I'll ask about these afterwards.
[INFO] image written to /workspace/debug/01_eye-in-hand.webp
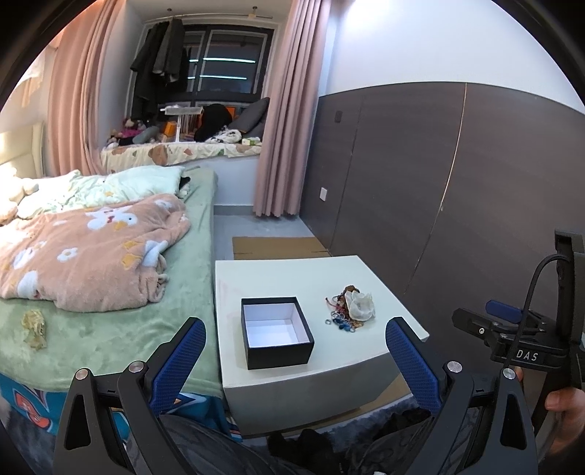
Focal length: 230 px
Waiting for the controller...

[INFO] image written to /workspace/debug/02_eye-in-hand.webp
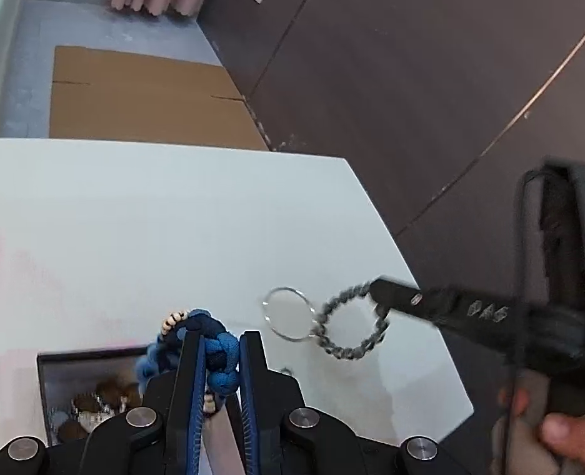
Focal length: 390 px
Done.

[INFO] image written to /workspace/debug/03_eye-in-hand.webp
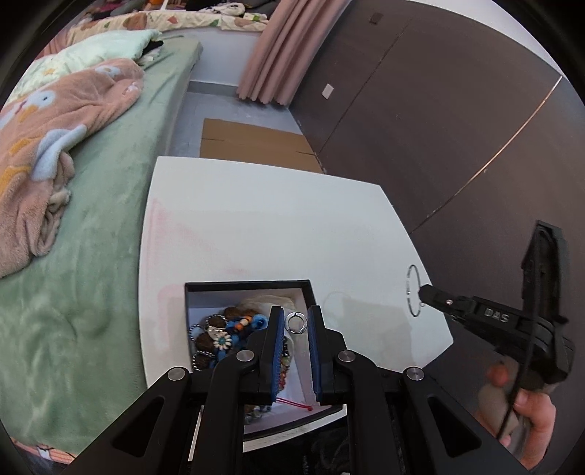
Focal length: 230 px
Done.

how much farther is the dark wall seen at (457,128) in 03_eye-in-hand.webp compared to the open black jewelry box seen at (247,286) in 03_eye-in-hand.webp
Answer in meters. 0.35
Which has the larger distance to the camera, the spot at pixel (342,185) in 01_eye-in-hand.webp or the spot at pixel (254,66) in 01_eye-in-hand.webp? spot at pixel (254,66) in 01_eye-in-hand.webp
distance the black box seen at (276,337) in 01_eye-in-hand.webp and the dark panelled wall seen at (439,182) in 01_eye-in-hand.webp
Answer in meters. 0.80
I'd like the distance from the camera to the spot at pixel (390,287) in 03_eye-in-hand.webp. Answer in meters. 0.31
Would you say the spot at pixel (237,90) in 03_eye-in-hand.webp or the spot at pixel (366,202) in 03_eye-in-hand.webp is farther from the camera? spot at pixel (237,90) in 03_eye-in-hand.webp
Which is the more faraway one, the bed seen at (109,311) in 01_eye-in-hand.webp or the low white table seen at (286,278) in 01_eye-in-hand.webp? low white table
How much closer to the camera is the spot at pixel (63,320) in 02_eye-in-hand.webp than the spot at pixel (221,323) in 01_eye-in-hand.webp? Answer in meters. 0.18
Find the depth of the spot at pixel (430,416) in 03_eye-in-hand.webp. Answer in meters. 0.04
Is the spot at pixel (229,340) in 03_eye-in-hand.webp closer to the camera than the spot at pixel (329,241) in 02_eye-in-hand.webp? Yes
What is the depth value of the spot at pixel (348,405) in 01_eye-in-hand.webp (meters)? 0.50
